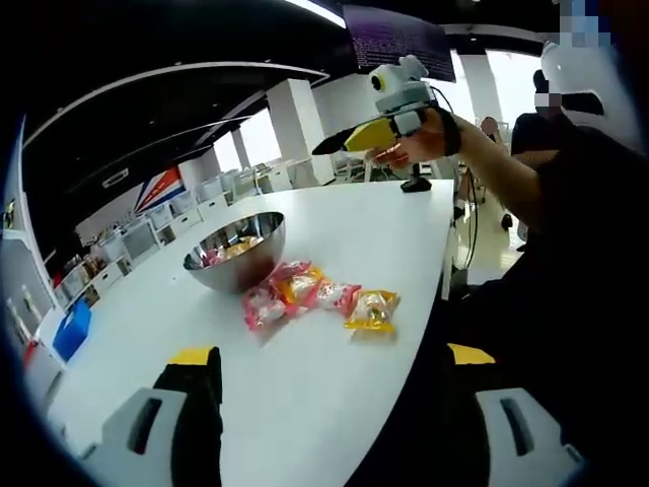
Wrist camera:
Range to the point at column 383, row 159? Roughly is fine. 12 inches.
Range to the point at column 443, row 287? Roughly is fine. 10 inches.
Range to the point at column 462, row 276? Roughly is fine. 15 inches.
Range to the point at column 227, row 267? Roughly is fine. 10 inches.
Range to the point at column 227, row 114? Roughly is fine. 169 inches.
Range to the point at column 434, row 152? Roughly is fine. 10 inches.
